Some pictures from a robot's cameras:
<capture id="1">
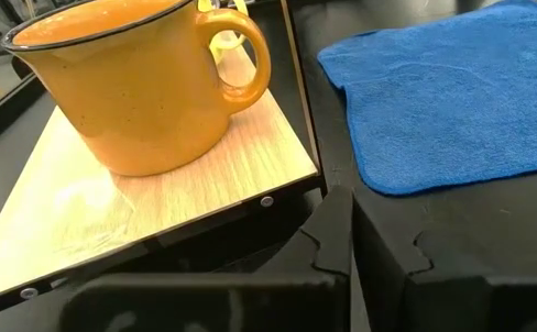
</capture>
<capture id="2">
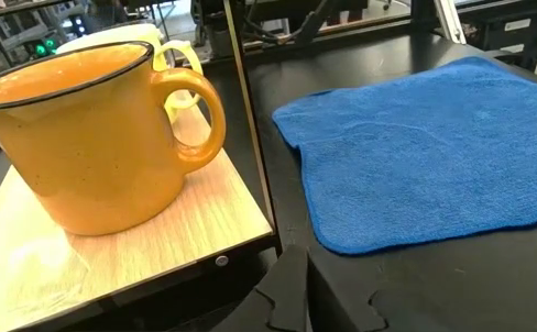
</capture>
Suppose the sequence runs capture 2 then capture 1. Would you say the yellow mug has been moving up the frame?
yes

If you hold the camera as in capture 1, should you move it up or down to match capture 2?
up

